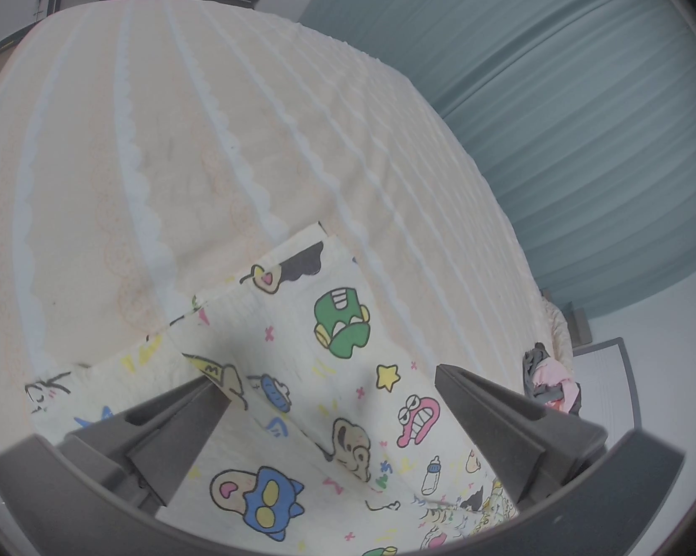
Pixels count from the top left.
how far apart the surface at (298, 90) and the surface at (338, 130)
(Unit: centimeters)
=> 8.4 cm.
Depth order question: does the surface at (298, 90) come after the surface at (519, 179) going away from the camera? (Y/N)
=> N.
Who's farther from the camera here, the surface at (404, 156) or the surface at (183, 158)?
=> The surface at (404, 156).
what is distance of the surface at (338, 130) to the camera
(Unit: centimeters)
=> 24.1 cm.
